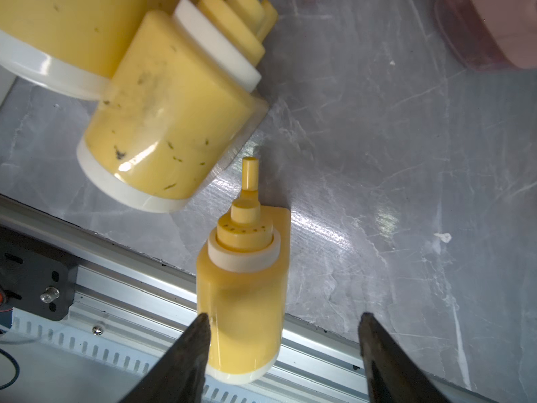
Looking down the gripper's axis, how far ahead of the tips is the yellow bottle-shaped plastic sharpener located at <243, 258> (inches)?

0.6 inches

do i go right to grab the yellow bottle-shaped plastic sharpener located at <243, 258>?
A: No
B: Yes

A

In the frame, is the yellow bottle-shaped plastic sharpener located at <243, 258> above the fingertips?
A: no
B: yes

B

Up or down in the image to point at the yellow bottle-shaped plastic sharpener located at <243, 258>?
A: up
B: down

A

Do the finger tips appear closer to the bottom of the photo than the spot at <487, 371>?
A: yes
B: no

B

